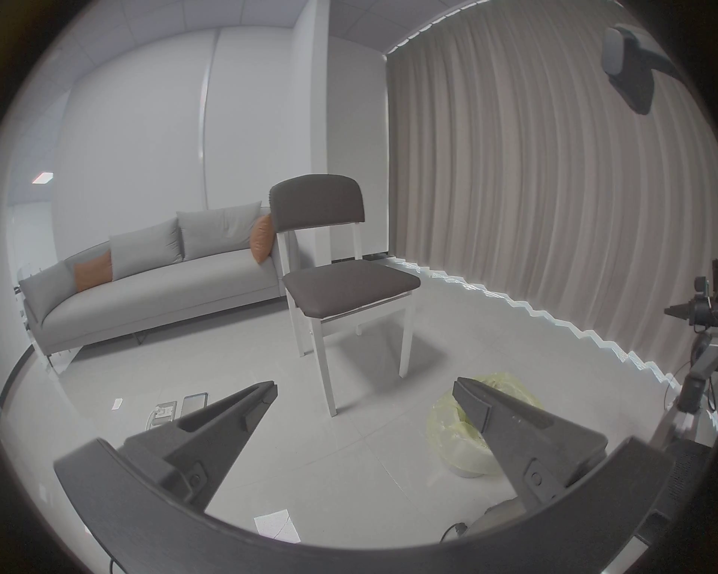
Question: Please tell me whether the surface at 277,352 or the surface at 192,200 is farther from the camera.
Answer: surface at 192,200

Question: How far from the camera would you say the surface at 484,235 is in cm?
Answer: 143

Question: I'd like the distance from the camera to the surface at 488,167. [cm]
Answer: 122

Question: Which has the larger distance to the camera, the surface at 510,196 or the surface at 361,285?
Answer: surface at 510,196

